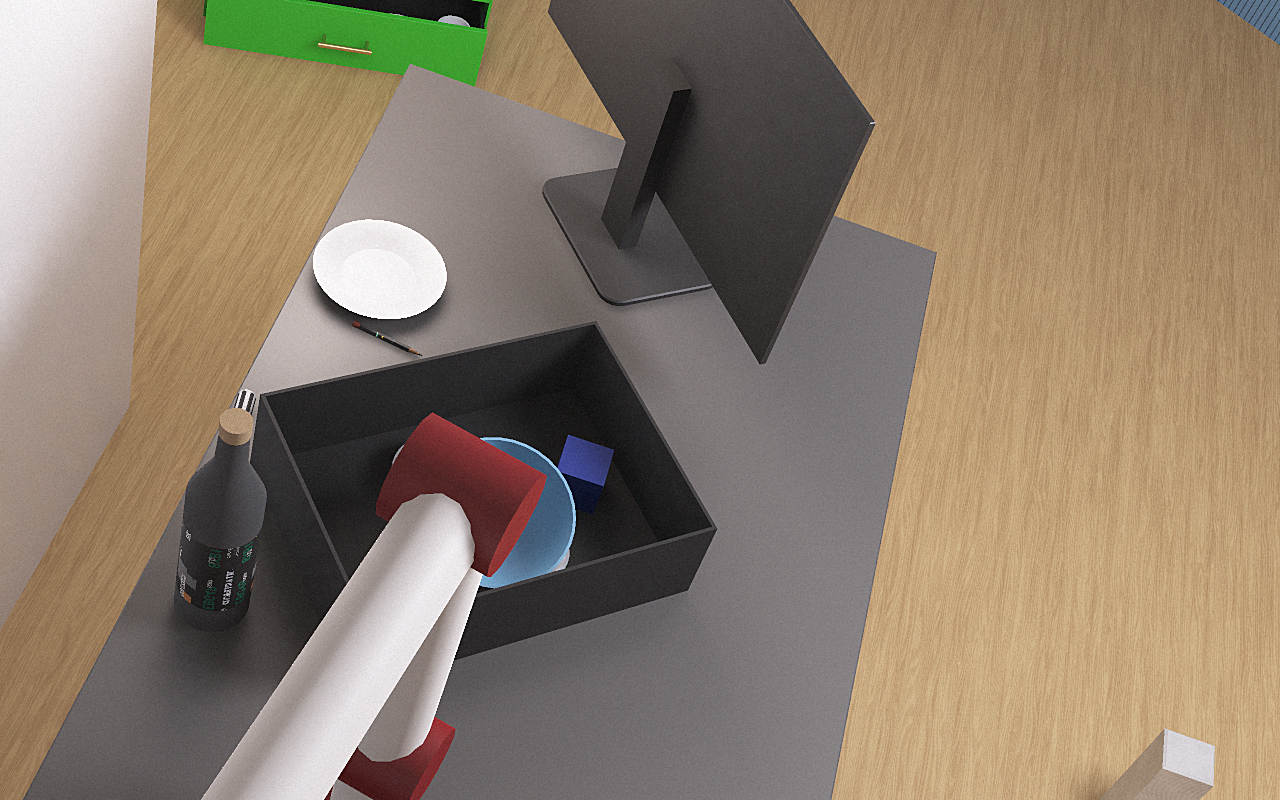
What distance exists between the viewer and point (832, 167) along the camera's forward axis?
6.523ft

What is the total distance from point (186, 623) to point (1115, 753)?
191.3 cm

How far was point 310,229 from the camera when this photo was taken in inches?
141.65

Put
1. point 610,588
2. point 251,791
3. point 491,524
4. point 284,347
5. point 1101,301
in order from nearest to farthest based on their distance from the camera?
1. point 251,791
2. point 491,524
3. point 610,588
4. point 284,347
5. point 1101,301

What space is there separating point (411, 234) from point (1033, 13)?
8.928ft

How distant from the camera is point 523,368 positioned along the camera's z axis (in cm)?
216.3

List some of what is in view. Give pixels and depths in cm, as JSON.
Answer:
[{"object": "bottle", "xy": [221, 532], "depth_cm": 179.4}, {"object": "plate", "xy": [379, 269], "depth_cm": 228.7}]

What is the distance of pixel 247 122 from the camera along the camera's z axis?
12.254 ft

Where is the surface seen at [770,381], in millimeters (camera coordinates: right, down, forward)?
(160, -23, 2335)

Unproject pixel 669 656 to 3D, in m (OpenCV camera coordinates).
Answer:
(0.032, 0.276, 2.045)

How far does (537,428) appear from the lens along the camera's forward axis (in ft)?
7.199

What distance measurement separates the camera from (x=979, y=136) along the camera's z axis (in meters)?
4.274

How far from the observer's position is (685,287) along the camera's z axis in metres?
2.387

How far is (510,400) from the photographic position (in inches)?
86.75

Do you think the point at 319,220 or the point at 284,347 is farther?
the point at 319,220

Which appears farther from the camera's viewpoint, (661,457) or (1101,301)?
(1101,301)

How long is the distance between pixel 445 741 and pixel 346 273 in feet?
2.508

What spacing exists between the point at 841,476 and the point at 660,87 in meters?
0.507
